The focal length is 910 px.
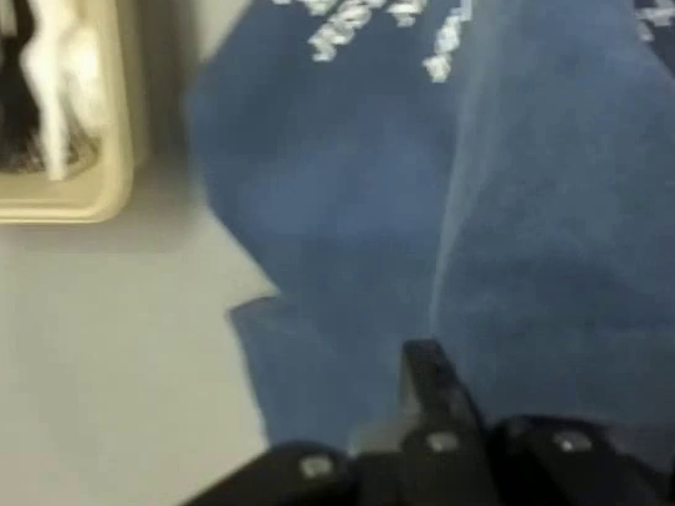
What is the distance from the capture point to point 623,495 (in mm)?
113

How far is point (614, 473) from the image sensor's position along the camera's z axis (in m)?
0.122

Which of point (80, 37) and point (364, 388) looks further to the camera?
point (80, 37)

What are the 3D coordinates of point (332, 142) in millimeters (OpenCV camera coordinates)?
(-2, -45, 372)

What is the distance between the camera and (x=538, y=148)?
162mm

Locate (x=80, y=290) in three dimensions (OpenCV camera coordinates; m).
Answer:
(-0.144, 0.021, 0.502)

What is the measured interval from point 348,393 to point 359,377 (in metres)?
0.012

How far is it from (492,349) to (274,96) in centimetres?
23.8

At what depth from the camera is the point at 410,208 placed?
0.359m

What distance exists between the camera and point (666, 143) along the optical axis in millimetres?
158

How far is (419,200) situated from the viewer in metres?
0.357

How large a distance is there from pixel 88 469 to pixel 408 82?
31.2cm

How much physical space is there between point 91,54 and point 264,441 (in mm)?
208

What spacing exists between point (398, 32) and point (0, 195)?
236mm

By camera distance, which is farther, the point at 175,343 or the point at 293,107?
the point at 175,343

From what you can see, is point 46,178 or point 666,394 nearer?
point 666,394

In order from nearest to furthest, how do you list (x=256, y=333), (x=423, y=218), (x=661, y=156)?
(x=661, y=156) → (x=423, y=218) → (x=256, y=333)

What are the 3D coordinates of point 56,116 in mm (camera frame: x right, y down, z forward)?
(-142, -69, 455)

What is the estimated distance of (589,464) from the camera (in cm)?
12.4

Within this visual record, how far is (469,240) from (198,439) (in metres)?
0.337

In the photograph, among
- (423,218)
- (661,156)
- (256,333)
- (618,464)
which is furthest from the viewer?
(256,333)

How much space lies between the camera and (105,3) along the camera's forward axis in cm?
39.8

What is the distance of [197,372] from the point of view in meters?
0.467
